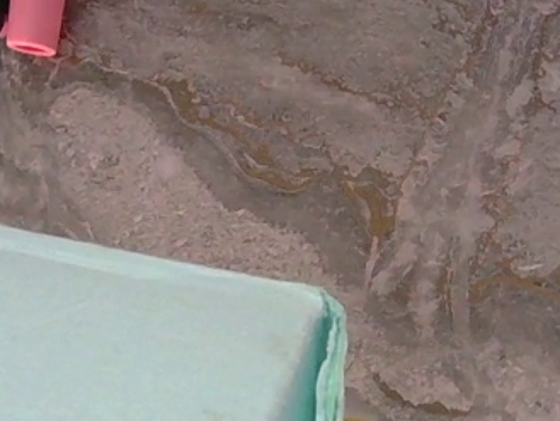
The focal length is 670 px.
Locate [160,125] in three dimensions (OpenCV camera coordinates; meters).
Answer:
(-0.054, -0.039, 0.302)

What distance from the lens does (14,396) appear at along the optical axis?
0.07 metres

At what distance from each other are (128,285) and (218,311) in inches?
0.50

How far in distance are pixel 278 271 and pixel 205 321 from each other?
0.672 ft

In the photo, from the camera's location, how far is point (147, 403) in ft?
0.23

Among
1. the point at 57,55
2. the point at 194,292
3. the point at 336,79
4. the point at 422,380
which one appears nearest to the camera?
the point at 194,292

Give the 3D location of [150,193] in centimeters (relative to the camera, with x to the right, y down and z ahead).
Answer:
(-5.8, -0.8, 29.8)

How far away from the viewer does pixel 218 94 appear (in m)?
0.30

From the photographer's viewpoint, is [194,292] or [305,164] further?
[305,164]

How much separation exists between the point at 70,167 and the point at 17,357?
24.3 cm

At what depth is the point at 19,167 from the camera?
0.31 m

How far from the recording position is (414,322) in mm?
274

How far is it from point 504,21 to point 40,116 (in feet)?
0.70

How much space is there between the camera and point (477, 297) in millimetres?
271

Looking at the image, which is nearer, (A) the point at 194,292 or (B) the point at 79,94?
(A) the point at 194,292

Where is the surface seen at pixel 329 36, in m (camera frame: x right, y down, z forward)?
(0.022, -0.077, 0.296)

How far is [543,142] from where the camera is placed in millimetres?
275

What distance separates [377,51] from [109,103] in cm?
12.4

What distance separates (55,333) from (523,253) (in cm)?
23.0

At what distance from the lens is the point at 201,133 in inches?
11.75

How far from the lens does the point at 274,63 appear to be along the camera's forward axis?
0.30 metres

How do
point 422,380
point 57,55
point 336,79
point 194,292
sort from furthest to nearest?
point 57,55 → point 336,79 → point 422,380 → point 194,292

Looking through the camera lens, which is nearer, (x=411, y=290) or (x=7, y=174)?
(x=411, y=290)
